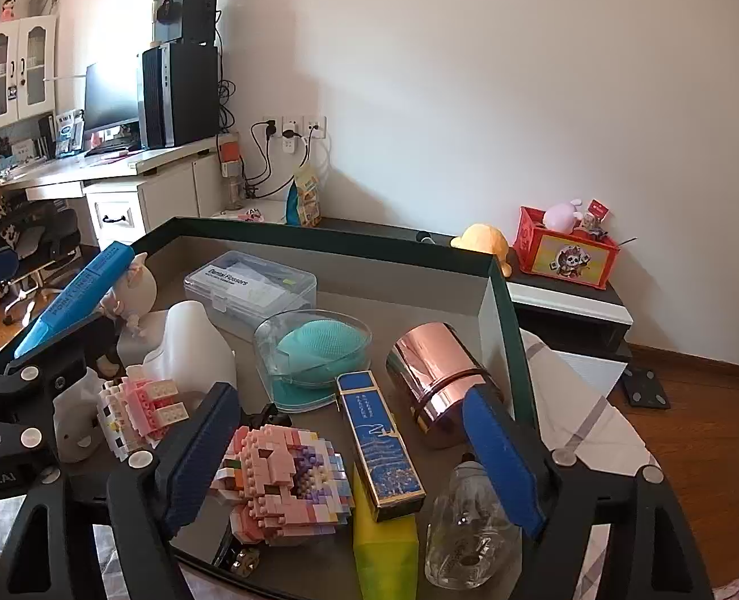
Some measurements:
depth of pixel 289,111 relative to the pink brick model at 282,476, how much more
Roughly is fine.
~1014 mm
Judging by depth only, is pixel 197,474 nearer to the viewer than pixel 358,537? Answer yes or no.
yes
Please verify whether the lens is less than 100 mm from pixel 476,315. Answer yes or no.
no
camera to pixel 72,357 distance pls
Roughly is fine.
~89 mm
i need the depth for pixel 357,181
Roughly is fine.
~1222 mm
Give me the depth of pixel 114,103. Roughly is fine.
~1035 mm
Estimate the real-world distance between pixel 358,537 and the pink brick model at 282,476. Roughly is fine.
~41 mm
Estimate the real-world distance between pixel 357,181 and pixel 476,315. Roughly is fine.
~1057 mm
